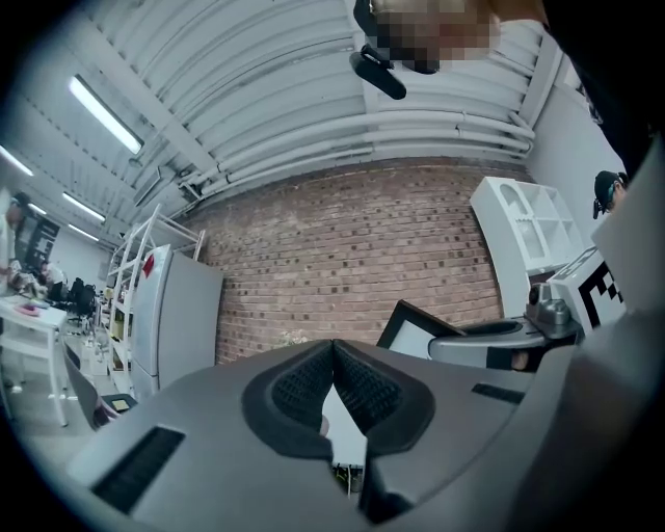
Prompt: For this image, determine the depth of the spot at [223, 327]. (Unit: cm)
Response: 119.4

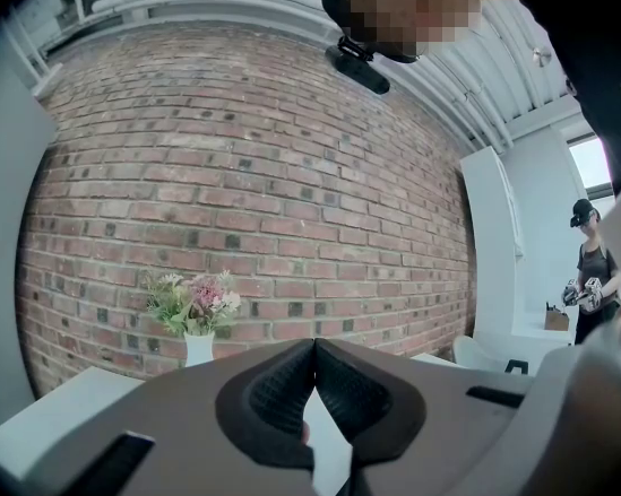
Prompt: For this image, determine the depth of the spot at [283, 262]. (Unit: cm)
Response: 48.3

